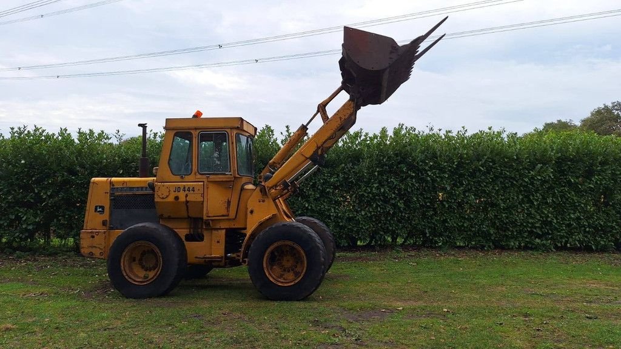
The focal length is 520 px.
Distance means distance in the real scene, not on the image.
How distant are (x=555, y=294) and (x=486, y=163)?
4736 millimetres

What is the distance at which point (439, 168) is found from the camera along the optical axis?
461 inches

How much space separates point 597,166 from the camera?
1184 centimetres

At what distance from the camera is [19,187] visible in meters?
11.3

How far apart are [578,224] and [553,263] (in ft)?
5.93

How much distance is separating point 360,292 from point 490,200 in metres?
5.41

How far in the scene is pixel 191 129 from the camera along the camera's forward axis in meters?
7.54

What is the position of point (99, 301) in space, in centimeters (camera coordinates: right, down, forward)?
(-288, 174, 712)

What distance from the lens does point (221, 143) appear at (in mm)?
7527

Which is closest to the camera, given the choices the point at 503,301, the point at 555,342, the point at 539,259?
the point at 555,342

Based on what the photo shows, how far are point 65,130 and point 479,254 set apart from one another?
9.62 m

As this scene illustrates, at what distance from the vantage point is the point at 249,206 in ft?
24.5

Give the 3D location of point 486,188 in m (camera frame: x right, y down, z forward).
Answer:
(3.94, 0.31, 11.69)

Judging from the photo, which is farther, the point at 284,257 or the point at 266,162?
the point at 266,162

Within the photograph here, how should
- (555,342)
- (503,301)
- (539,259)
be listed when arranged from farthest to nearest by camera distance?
(539,259)
(503,301)
(555,342)

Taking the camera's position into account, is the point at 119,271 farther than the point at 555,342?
Yes

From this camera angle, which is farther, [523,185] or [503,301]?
[523,185]

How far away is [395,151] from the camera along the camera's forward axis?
1172 centimetres

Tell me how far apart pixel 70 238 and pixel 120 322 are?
637cm

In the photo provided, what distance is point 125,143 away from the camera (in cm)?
1195

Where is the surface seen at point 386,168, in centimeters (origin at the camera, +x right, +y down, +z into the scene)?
(168, -14, 1162)

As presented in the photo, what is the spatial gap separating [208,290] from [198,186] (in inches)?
66.3

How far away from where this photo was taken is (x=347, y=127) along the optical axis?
766cm
